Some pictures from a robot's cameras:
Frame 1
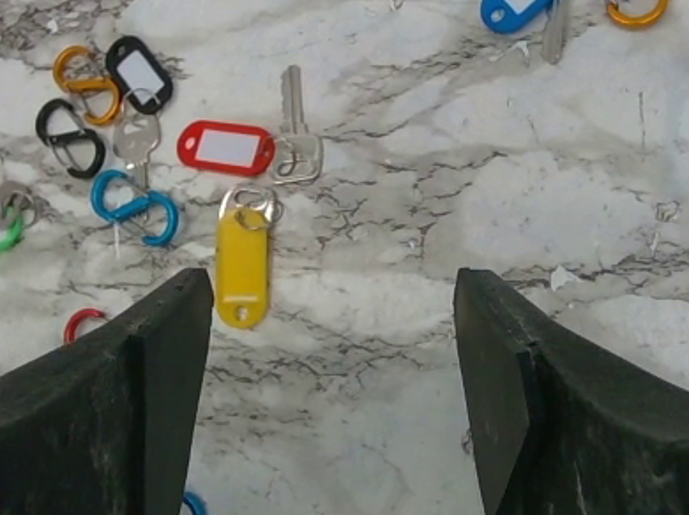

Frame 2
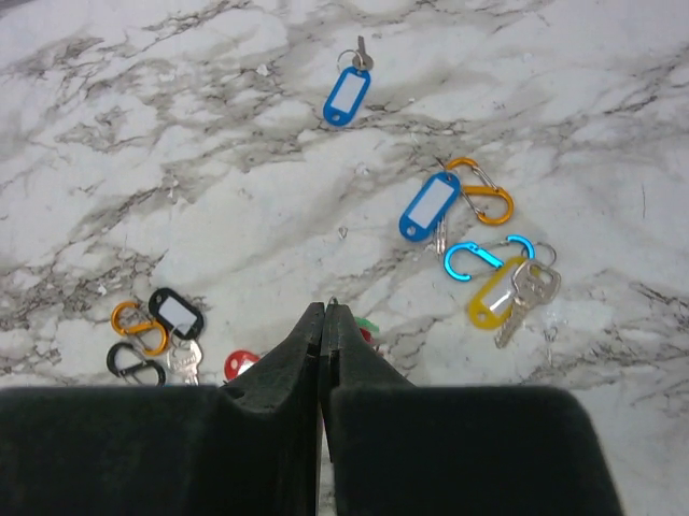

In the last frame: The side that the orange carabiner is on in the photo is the right.
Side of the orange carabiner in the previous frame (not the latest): left.
